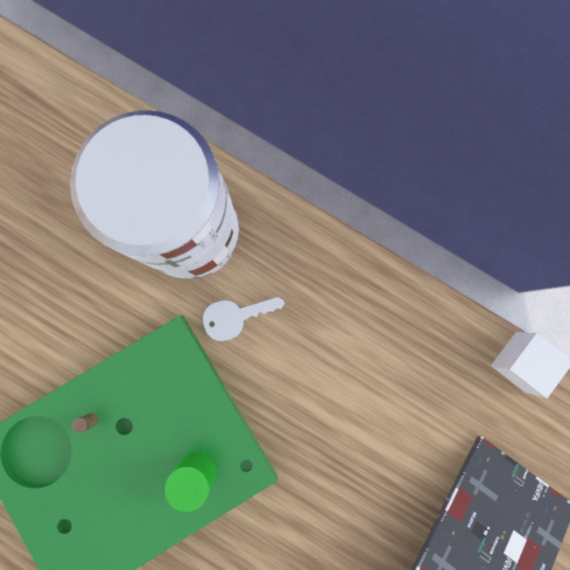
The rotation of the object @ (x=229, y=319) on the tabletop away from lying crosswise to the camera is 17°.
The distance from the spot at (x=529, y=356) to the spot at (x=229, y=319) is 19 centimetres.
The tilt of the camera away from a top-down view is 5°.
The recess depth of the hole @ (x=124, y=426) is 1 centimetre.
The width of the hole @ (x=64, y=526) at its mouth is 1 centimetre.
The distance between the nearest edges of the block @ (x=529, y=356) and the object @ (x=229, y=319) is 14 centimetres.
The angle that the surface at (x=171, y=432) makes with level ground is 0°.
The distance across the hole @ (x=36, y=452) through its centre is 4 centimetres.
